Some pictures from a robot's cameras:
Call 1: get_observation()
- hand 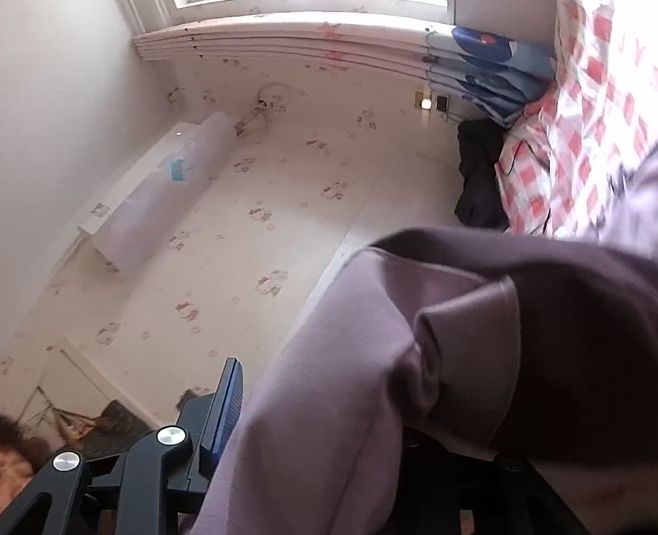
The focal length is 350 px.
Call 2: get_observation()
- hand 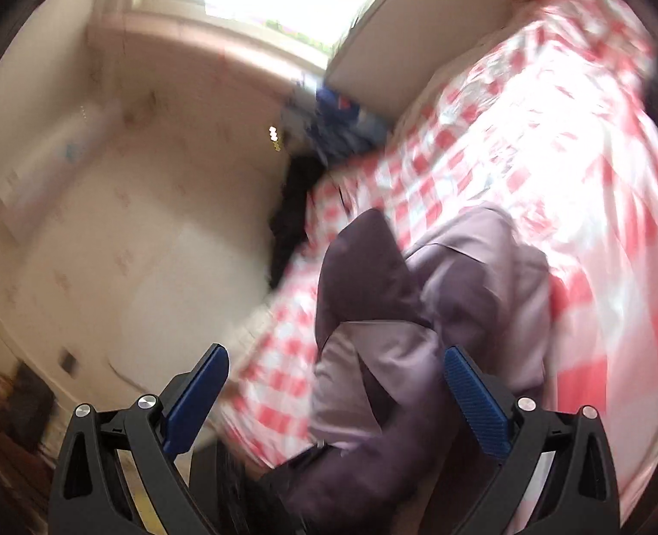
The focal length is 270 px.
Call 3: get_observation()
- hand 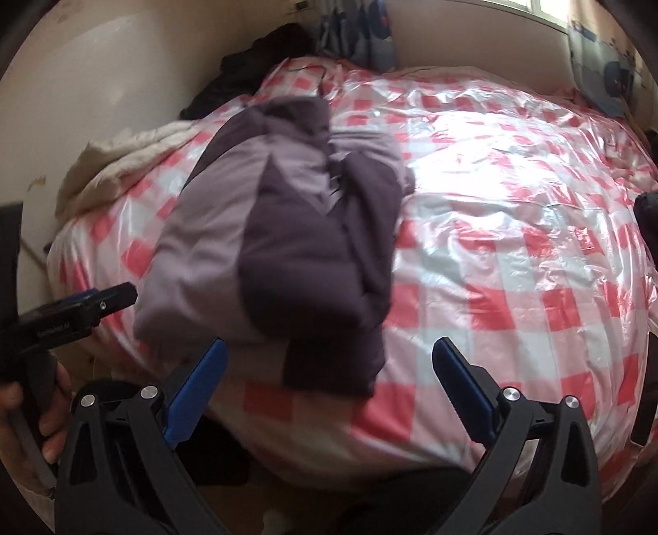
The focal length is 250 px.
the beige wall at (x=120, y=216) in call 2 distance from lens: 3.3 feet
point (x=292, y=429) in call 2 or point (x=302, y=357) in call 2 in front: point (x=292, y=429) in call 2
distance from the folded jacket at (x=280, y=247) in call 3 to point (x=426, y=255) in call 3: 0.6 feet
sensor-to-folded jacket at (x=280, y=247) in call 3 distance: 0.5 feet
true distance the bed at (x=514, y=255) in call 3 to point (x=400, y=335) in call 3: 0.6 feet
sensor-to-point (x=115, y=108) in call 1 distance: 5.2 feet
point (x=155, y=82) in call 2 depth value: 3.3 feet
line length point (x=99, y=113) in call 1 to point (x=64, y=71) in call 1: 1.1 feet
